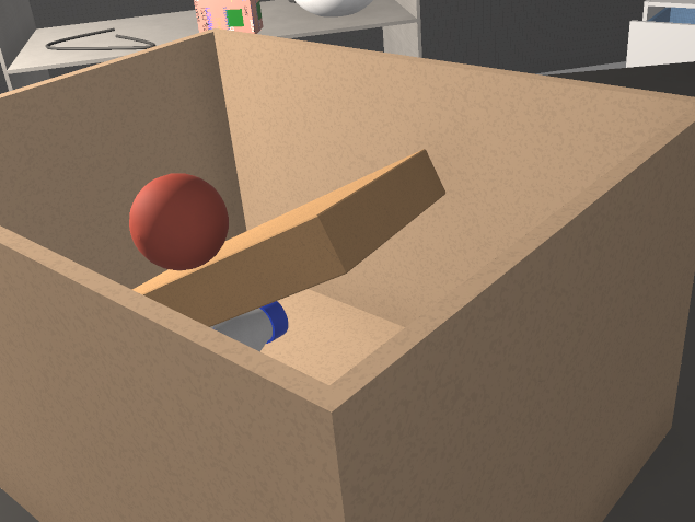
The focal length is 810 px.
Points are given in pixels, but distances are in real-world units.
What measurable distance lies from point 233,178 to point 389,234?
29.5cm

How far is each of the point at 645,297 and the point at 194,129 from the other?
393 millimetres

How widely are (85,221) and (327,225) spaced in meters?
0.28

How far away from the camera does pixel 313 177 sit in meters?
0.64

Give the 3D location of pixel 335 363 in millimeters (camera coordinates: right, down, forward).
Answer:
(-9, 78, 609)

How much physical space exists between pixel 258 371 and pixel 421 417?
2.30 inches

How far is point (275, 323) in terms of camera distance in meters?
0.54

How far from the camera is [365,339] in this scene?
24.92 inches

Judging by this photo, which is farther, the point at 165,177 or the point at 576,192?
the point at 576,192

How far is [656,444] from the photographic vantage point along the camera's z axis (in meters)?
0.50

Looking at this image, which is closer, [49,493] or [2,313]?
[2,313]

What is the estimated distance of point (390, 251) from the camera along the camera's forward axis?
617 mm

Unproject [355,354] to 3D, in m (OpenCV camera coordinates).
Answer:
(0.006, 0.071, 0.618)

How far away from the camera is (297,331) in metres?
0.65

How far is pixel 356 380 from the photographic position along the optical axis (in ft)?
0.78

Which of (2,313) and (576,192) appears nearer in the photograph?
(2,313)

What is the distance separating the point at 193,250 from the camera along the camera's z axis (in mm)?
422
